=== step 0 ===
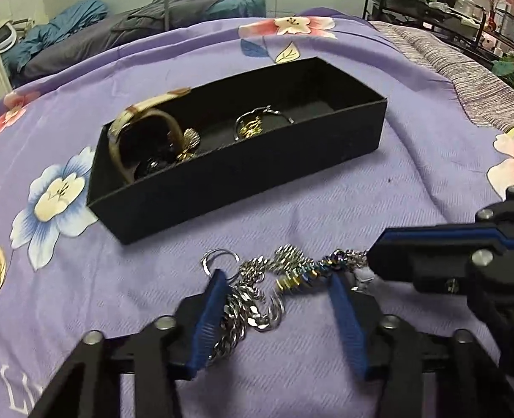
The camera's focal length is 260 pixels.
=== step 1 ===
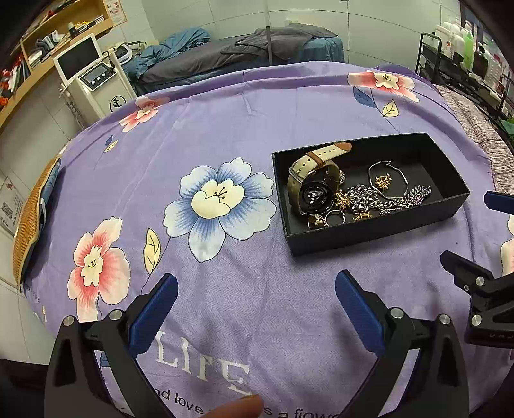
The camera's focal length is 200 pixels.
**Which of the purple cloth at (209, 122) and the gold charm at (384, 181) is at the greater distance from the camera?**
The farther one is the purple cloth.

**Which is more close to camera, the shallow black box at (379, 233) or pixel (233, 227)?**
The shallow black box at (379, 233) is closer.

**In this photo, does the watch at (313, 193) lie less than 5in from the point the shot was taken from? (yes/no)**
No.

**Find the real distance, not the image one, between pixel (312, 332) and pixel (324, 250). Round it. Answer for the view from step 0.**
They're about 2in apart.

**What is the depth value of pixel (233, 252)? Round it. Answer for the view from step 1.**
7in, roughly.

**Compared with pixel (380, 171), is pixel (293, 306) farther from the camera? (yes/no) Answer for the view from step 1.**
No.

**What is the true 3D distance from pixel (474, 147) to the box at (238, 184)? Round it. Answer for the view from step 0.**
approx 8in

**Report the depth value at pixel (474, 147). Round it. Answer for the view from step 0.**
About 6in.

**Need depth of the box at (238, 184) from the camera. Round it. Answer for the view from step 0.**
6in from the camera.

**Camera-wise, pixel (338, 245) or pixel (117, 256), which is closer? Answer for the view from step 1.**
That would be pixel (338, 245).

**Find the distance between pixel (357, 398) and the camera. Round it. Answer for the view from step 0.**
I'd estimate 3in.

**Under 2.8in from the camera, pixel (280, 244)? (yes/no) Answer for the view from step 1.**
No.

